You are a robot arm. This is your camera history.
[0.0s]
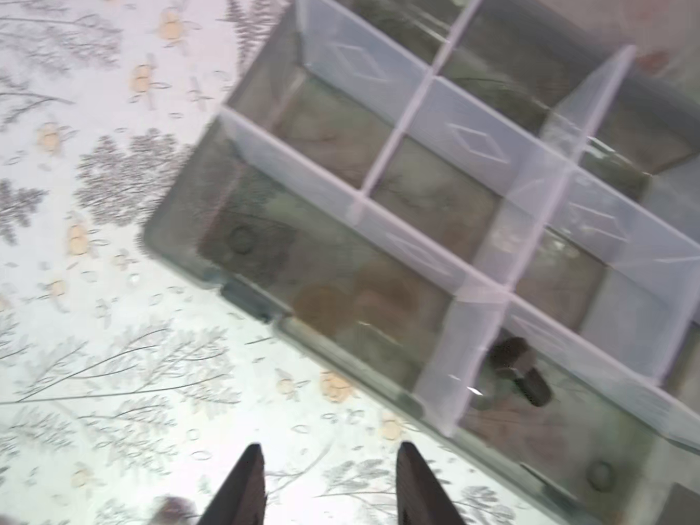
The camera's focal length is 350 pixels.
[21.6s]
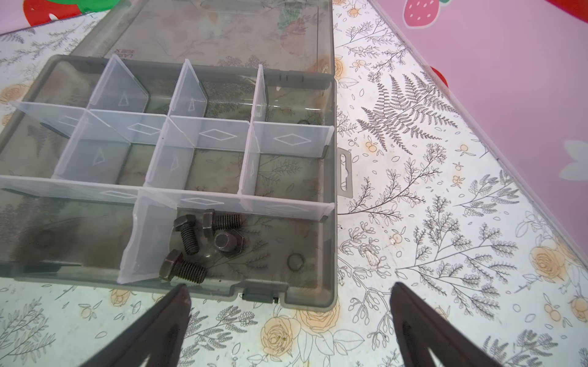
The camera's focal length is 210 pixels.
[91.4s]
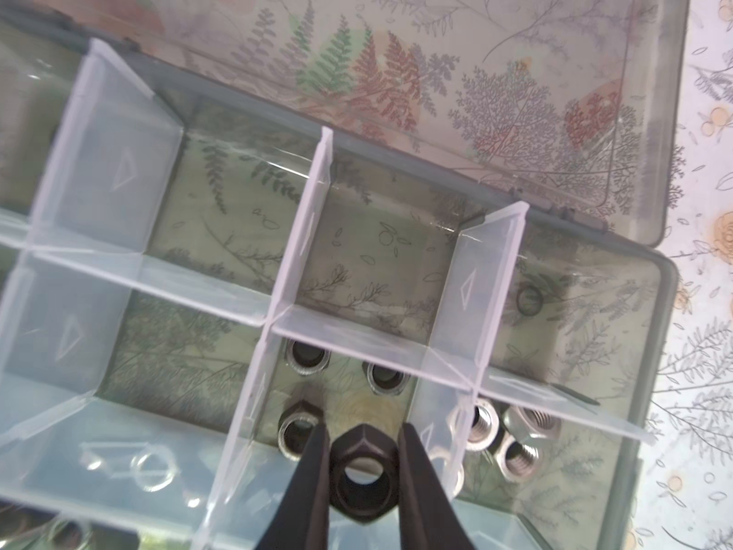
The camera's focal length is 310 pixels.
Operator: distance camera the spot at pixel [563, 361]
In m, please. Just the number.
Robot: 0.167
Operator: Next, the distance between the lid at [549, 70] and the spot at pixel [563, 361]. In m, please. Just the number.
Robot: 0.150
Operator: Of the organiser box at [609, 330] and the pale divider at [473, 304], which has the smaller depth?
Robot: pale divider
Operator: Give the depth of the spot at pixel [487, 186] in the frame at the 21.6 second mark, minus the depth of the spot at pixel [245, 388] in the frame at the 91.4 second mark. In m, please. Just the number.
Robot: 0.124
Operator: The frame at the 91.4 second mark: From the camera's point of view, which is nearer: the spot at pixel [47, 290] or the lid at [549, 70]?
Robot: spot at pixel [47, 290]
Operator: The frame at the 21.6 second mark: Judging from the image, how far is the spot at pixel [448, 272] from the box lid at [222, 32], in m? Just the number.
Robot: 0.389
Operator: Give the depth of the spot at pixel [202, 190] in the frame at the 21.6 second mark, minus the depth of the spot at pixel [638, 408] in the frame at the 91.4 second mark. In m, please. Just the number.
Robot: 0.095
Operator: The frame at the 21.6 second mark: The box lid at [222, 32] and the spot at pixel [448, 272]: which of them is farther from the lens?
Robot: box lid at [222, 32]
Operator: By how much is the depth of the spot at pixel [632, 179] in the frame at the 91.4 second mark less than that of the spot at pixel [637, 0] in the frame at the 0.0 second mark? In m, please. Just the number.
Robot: 0.068
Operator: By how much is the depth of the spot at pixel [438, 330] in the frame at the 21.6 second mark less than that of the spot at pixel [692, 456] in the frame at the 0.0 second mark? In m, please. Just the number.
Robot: 0.149
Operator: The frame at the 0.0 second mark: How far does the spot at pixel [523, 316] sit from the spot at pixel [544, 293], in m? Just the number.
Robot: 0.063
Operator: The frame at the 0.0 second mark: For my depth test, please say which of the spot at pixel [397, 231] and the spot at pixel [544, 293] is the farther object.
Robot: spot at pixel [544, 293]
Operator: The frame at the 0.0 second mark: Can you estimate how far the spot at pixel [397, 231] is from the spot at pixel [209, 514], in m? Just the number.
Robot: 0.121
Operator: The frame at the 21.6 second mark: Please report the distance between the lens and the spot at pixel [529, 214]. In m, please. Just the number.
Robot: 0.212
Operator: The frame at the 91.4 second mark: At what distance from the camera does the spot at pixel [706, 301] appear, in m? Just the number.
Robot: 0.184
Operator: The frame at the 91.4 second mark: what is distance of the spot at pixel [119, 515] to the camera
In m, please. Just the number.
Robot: 0.093
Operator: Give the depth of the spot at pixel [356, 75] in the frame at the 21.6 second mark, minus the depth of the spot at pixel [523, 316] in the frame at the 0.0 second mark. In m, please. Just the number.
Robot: 0.109
